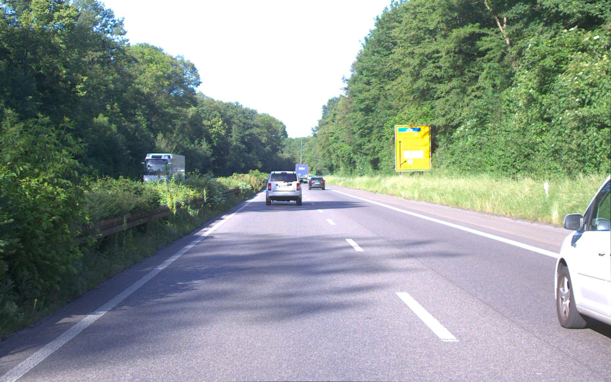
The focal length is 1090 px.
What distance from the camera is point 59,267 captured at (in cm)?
1241

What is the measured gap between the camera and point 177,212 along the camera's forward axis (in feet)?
92.0

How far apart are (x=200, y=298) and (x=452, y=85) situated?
68.0 meters

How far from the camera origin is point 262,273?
16.8 metres

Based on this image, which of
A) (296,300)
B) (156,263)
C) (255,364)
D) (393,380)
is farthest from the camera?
(156,263)

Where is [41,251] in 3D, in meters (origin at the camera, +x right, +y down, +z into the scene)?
(-2.89, 0.71, 12.07)

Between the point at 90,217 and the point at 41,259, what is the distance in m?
1.27

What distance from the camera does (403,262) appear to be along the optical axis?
19114mm

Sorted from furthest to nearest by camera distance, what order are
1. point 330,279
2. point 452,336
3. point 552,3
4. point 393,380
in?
point 552,3 → point 330,279 → point 452,336 → point 393,380

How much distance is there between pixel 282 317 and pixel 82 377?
3.74m

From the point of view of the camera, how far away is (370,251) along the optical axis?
71.8 ft

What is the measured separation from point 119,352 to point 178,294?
453 cm

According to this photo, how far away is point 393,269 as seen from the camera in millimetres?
17895

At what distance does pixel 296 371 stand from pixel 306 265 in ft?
32.2

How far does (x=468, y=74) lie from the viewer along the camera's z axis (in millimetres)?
79783

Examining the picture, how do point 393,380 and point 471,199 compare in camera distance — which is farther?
point 471,199

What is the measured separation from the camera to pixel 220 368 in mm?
8634

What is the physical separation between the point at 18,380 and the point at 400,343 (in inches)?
140

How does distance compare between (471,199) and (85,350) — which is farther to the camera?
(471,199)

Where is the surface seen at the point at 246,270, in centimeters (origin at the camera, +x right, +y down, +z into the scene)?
(-92, 133, 1756)

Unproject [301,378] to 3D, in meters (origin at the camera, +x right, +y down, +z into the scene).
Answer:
(-0.02, 1.45, 8.33)

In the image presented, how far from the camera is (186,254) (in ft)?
66.7
